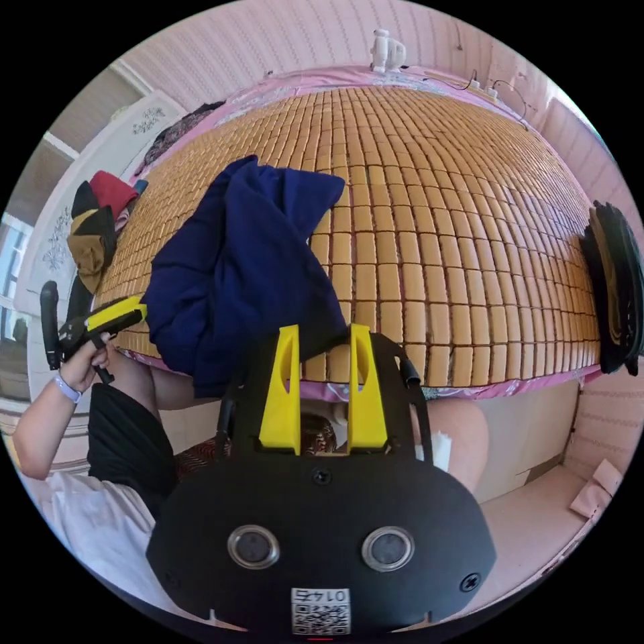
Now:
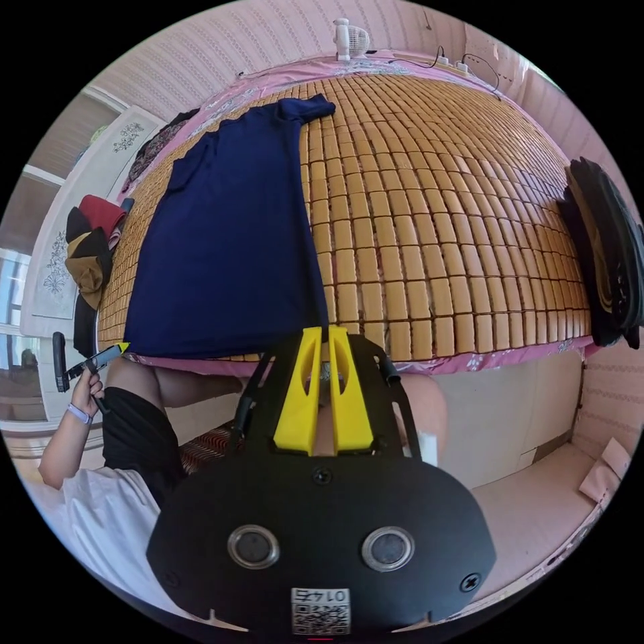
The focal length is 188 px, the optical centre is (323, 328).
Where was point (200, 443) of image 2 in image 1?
[198, 455]
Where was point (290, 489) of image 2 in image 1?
on the gripper
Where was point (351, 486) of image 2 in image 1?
on the gripper
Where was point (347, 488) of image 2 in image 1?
on the gripper
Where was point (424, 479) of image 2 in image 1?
on the gripper
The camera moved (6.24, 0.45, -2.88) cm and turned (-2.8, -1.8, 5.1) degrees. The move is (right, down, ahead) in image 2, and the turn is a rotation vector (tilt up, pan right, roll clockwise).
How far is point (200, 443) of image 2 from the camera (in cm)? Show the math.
In image 1: (198, 455)
Lens distortion: too large to triangulate
Depth ≈ 36.5 cm
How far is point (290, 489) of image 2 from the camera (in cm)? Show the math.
In image 1: it moves with the camera, so can't triangulate
Depth ≈ 4.0 cm
